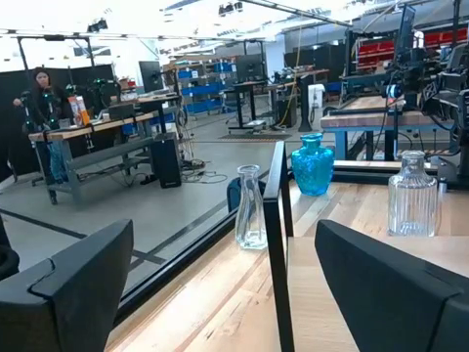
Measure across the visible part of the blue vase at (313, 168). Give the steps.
Actual size ≈ 13.1 cm
Opposite edges: (313, 134), (313, 195)
Size in pixels = 195 - 134 = 61 px
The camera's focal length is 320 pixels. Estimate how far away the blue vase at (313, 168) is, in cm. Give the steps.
Distance from the camera = focal length × actual size / size in pixels = 320 × 13.1 / 61 = 68.7 cm
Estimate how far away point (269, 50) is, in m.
4.77
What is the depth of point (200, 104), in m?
5.13
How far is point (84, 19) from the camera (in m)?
4.19
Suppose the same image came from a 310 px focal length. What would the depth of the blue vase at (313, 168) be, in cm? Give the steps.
Distance from the camera = focal length × actual size / size in pixels = 310 × 13.1 / 61 = 66.6 cm
